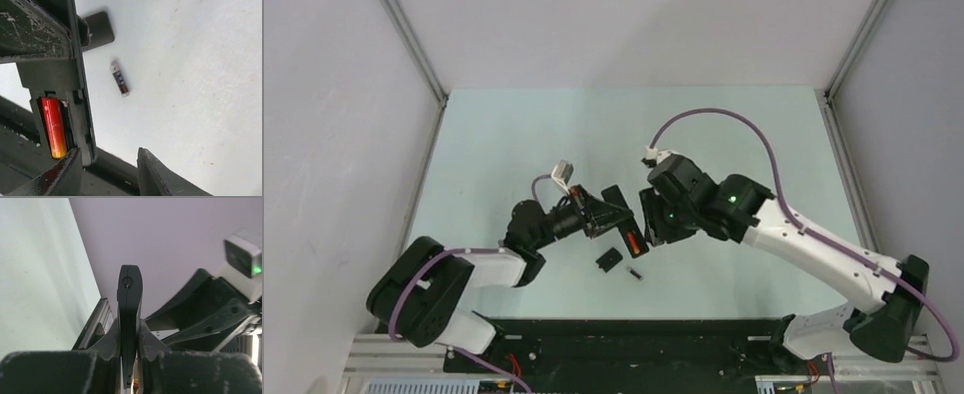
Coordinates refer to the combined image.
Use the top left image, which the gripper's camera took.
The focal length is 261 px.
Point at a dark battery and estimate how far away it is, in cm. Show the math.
Position in the image: (121, 77)
Endpoints: (112, 61), (126, 95)
Size in the image = √((126 - 112)² + (95 - 61)²) = 37 px
Actual size ≈ 4.6 cm
Distance from the camera = focal length · actual size / size in the image = 261 · 4.6 / 37 = 32.4 cm
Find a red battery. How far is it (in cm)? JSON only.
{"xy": [52, 126], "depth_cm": 16.0}
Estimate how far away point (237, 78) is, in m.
0.298
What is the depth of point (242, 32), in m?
0.282
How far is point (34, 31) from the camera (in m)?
0.123
